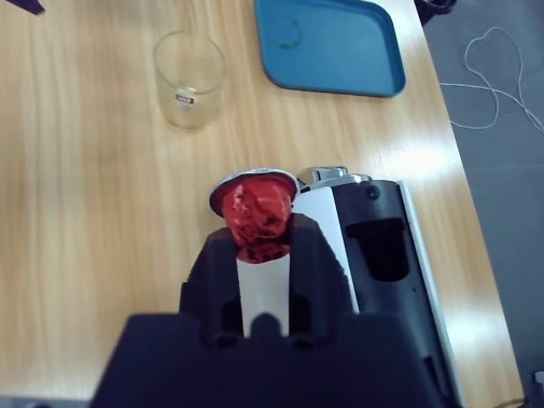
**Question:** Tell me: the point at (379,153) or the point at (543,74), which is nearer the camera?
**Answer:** The point at (379,153).

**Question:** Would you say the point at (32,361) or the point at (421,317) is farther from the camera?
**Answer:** The point at (32,361).

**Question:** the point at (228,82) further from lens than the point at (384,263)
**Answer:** Yes.

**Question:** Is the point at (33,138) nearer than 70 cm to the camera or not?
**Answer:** Yes.

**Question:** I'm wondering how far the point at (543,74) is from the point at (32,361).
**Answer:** Roughly 285.2 cm.

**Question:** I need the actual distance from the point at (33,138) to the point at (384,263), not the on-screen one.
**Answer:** Roughly 37.2 cm.

